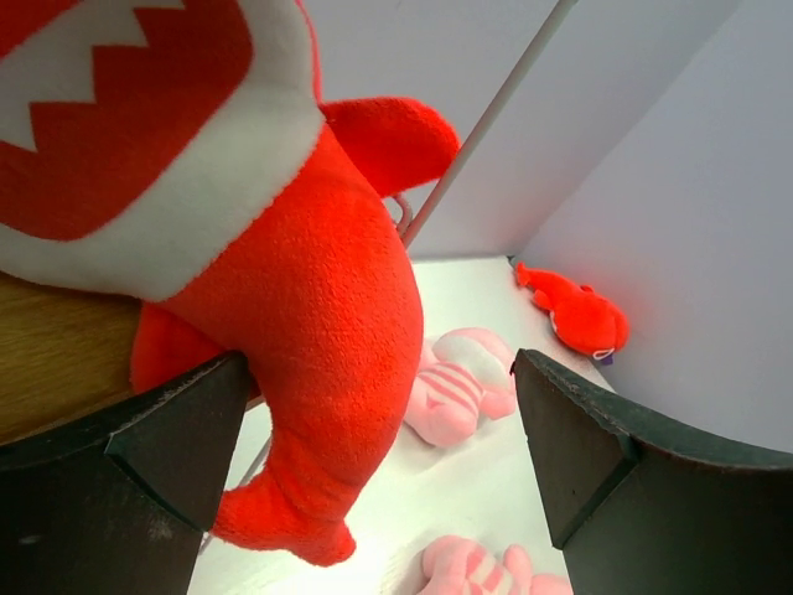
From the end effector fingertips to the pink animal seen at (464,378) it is 39 cm.
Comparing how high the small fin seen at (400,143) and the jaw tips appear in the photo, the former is higher.
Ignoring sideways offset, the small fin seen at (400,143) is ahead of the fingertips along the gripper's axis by 5 cm.
